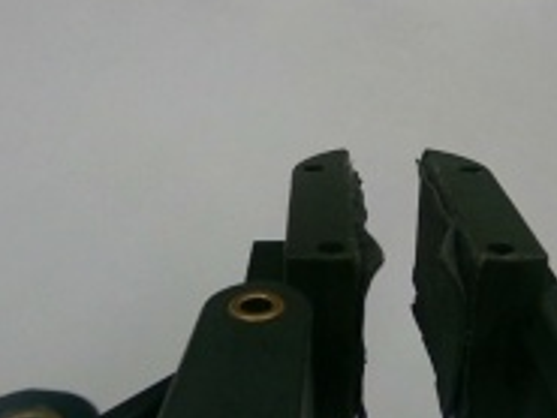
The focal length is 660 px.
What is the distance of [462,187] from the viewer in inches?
3.77

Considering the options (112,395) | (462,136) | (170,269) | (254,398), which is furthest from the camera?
(462,136)

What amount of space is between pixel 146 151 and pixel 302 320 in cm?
15.0

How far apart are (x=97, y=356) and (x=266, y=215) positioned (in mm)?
63

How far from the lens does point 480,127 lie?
226 millimetres

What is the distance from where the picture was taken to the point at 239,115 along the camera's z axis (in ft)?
0.744

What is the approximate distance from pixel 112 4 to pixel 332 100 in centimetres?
10.1

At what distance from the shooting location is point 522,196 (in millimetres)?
204

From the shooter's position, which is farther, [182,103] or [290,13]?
[290,13]

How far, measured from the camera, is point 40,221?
19.5 cm

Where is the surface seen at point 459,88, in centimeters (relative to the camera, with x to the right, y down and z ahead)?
(6.7, -4.5, 24.0)

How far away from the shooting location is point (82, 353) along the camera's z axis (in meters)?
0.167

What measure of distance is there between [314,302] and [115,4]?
219 mm

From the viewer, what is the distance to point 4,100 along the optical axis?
0.230 m

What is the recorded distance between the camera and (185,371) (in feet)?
0.221

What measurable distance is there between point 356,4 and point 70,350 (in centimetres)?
18.2

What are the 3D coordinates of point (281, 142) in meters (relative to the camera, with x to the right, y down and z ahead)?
(0.002, -0.022, 0.218)

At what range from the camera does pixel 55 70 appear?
0.241 m

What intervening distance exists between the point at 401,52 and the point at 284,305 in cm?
19.6

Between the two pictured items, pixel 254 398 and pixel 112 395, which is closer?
pixel 254 398

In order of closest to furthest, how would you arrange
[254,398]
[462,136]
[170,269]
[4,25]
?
1. [254,398]
2. [170,269]
3. [462,136]
4. [4,25]

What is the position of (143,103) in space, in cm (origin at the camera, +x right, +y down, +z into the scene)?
(-4.5, -3.6, 23.0)
